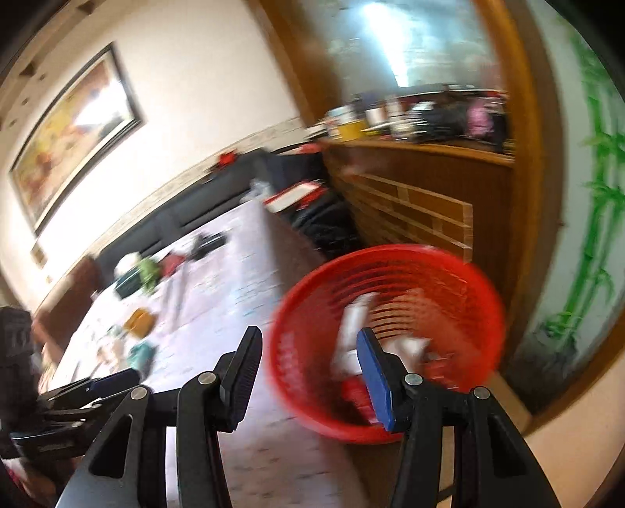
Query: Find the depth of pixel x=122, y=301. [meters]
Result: roughly 0.574 metres
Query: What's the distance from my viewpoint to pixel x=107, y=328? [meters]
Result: roughly 0.486 metres
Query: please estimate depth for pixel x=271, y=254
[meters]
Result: roughly 0.436 metres
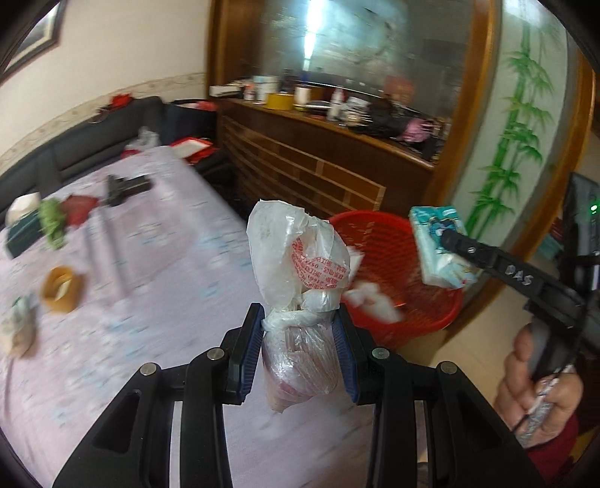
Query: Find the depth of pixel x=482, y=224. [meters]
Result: roughly 0.480 metres
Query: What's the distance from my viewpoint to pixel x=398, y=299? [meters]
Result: roughly 0.347 metres
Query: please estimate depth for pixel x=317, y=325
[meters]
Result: roughly 0.099 metres
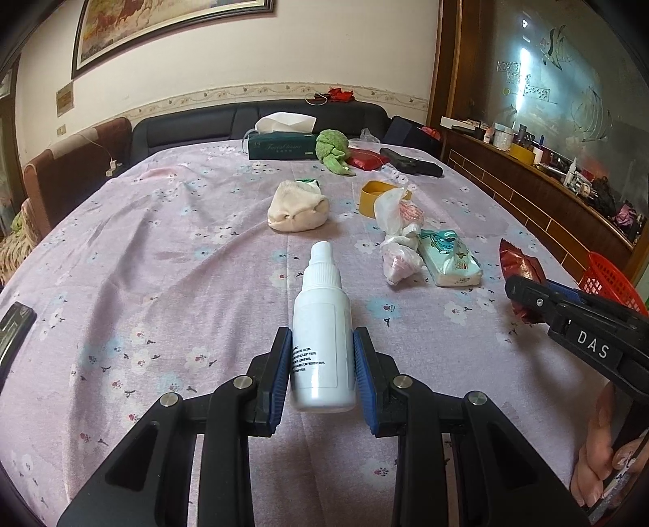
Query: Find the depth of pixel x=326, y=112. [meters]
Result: roughly 1.298 metres
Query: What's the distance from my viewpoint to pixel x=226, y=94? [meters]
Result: roughly 1.307 metres
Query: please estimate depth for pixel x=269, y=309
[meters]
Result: roughly 0.179 metres
